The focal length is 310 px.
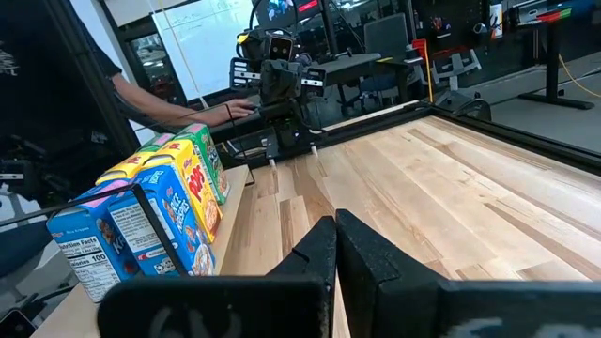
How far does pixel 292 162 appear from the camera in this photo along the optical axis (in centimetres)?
72.7

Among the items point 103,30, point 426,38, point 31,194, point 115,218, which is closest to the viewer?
point 115,218

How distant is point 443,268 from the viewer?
1.023 feet

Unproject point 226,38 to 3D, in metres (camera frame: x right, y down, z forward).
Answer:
(-0.811, -1.349, 3.111)

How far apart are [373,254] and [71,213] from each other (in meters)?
0.277

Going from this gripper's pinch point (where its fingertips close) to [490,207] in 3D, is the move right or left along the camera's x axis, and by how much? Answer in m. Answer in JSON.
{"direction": "right", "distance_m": 0.219}

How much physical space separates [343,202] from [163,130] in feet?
1.533

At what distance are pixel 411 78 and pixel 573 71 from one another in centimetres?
193.1

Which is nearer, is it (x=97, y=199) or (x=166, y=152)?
(x=97, y=199)

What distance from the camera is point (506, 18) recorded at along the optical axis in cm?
245.3

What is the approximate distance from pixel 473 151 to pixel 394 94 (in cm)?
303.9

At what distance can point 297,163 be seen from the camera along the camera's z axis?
71.2cm

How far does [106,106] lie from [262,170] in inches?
14.55

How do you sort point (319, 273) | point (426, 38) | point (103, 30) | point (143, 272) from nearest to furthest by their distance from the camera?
point (319, 273) → point (143, 272) → point (426, 38) → point (103, 30)

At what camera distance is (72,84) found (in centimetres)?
67.5

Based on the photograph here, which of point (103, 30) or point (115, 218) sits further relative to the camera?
point (103, 30)

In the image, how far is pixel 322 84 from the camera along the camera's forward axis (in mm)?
596

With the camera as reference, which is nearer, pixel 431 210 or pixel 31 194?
pixel 431 210

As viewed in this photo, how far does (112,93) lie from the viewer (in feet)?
2.195

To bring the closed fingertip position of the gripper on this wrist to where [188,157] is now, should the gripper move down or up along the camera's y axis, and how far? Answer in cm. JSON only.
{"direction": "up", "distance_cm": 3.5}

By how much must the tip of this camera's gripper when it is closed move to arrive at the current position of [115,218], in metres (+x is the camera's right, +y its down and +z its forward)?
(-0.171, 0.022, 0.146)

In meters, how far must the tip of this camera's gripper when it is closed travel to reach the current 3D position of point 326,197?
0.415

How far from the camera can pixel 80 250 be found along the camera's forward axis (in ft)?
0.861

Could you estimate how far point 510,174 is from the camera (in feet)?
1.427

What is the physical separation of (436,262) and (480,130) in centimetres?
38.6

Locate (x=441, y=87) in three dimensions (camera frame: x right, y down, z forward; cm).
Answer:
(155.2, -94.1, 348.4)

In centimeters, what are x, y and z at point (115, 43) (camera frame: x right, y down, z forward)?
(-197.4, -131.1, 314.1)
